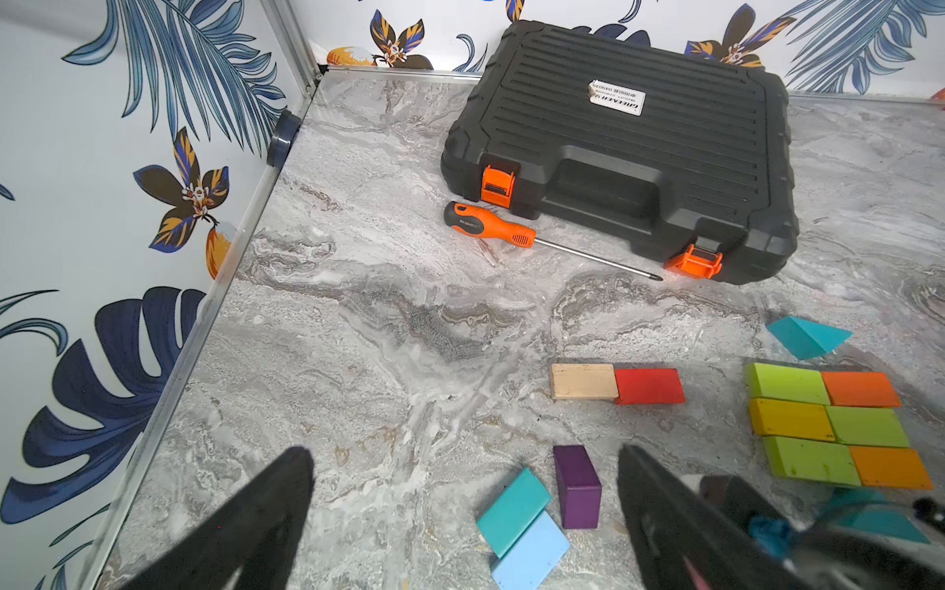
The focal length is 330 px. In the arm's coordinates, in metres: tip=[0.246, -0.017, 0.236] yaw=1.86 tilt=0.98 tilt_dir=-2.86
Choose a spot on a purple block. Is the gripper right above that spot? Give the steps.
Purple block: at (579, 484)
Spot straight below the gripper: (462, 472)
Gap right in the picture ≈ 0.094 m
Gap up in the picture ≈ -0.009 m
Picture right, in the arm's axes = (cos(yaw), sin(yaw)) = (cos(1.86), sin(1.86)) = (-0.285, 0.958)
Picture up, in the arm's axes = (-sin(yaw), cos(yaw)) = (-0.958, -0.285)
Move = gap right × picture right + gap up × picture up = 0.094 × (-0.285, 0.958) + (-0.009) × (-0.958, -0.285) = (-0.018, 0.093) m
Goal = tip + move = (0.246, -0.017) + (-0.018, 0.093) = (0.228, 0.076) m
Length of the move = √((-0.018)² + 0.093²) = 0.095 m
Lined up (within 0.02 m)? 0.095 ≥ 0.02, so no
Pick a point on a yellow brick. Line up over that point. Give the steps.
Yellow brick: at (779, 419)
Spot straight below the gripper: (462, 472)
Gap right in the picture ≈ 0.287 m
Gap up in the picture ≈ 0.038 m
Picture right, in the arm's axes = (cos(yaw), sin(yaw)) = (cos(1.86), sin(1.86)) = (-0.285, 0.958)
Picture up, in the arm's axes = (-sin(yaw), cos(yaw)) = (-0.958, -0.285)
Move = gap right × picture right + gap up × picture up = 0.287 × (-0.285, 0.958) + 0.038 × (-0.958, -0.285) = (-0.118, 0.264) m
Goal = tip + move = (0.246, -0.017) + (-0.118, 0.264) = (0.128, 0.247) m
Length of the move = √((-0.118)² + 0.264²) = 0.289 m
Lined up to begin with (within 0.02 m)? 0.289 ≥ 0.02, so no
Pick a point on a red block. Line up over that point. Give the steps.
Red block: at (645, 386)
Spot straight below the gripper: (462, 472)
Gap right in the picture ≈ 0.172 m
Gap up in the picture ≈ 0.066 m
Picture right, in the arm's axes = (cos(yaw), sin(yaw)) = (cos(1.86), sin(1.86)) = (-0.285, 0.958)
Picture up, in the arm's axes = (-sin(yaw), cos(yaw)) = (-0.958, -0.285)
Move = gap right × picture right + gap up × picture up = 0.172 × (-0.285, 0.958) + 0.066 × (-0.958, -0.285) = (-0.112, 0.146) m
Goal = tip + move = (0.246, -0.017) + (-0.112, 0.146) = (0.134, 0.129) m
Length of the move = √((-0.112)² + 0.146²) = 0.184 m
Lined up to begin with (within 0.02 m)? 0.184 ≥ 0.02, so no
